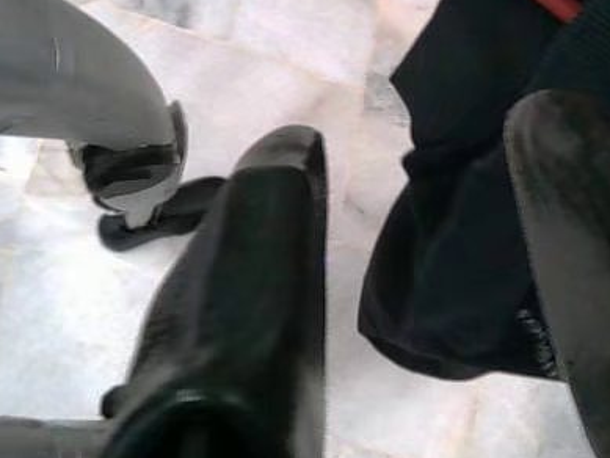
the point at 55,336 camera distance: 0.880 m
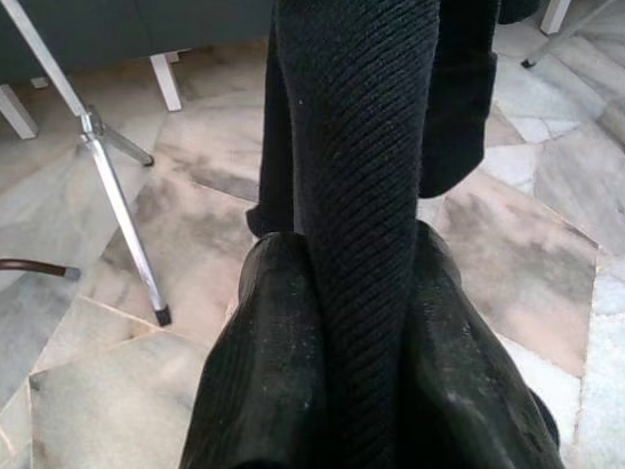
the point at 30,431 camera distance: 0.750 m
